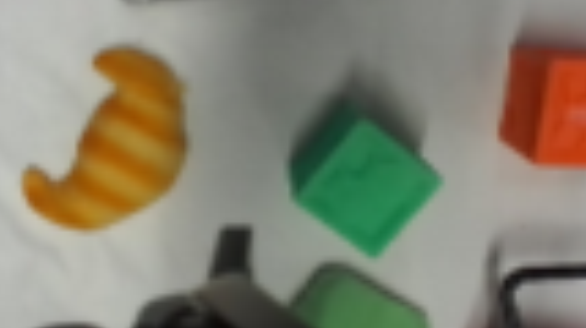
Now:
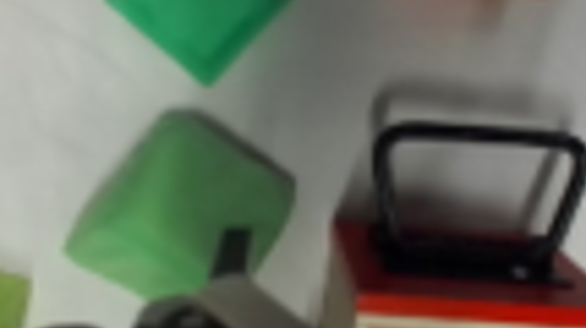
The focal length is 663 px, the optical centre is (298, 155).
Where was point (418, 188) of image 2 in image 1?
[530, 311]
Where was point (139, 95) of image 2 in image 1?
[298, 255]
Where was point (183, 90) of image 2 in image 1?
[333, 248]
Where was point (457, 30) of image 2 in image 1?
[554, 182]
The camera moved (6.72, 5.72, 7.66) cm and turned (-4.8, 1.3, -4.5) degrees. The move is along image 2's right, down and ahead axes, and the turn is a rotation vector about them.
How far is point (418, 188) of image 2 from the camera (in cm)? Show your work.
Same point in image 1: (530, 311)
Lens distortion: small
Without the rotation = (530, 311) rotated by (4.8, -1.3, 4.5) degrees = (499, 269)
Parallax in x = 499 - 418 = 81 px
Pixels from centre = 499 - 298 = 201 px
Depth = (focal length * move right - pixels from centre * move ahead) / parallax = (663 * 6.72 - 201 * 7.66) / 81 = (4455.36 - 1539.66) / 81 = 2915.7 / 81 = 36.0 cm
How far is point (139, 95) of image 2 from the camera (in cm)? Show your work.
Same point in image 1: (298, 255)
Lens distortion: small
Without the rotation = (298, 255) rotated by (4.8, -1.3, 4.5) degrees = (277, 198)
Parallax in x = 277 - 139 = 138 px
Pixels from centre = 277 - 298 = -21 px
Depth = (focal length * move right - pixels from centre * move ahead) / parallax = (663 * 6.72 - (-21) * 7.66) / 138 = (4455.36 - (-160.86)) / 138 = 4616.22 / 138 = 33.5 cm
